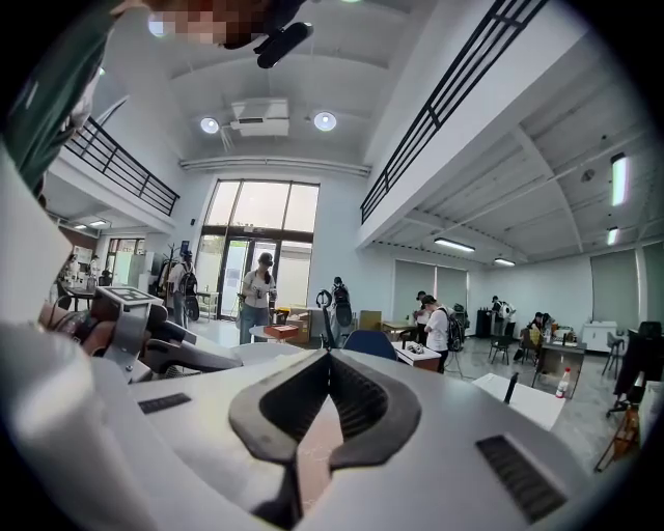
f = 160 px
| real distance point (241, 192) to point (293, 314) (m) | 4.03 |
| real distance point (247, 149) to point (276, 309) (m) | 4.88 |
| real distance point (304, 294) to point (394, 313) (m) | 2.52 |
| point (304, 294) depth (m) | 4.16 |
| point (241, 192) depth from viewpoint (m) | 4.18 |
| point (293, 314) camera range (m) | 3.44 |
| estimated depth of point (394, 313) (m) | 4.07 |
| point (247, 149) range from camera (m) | 3.78 |
